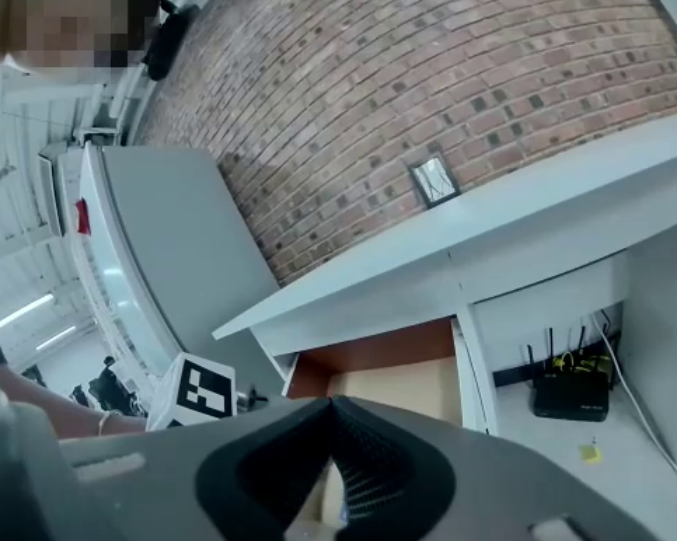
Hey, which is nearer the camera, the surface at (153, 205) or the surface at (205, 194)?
surface at (153, 205)
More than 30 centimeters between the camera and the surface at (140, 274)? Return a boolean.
True
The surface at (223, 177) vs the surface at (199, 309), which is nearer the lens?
surface at (199, 309)
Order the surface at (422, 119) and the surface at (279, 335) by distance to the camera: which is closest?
surface at (279, 335)
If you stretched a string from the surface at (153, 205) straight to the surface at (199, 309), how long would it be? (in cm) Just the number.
40.3
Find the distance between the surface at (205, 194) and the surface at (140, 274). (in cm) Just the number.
44.7
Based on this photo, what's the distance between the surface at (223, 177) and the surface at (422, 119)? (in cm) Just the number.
93.9
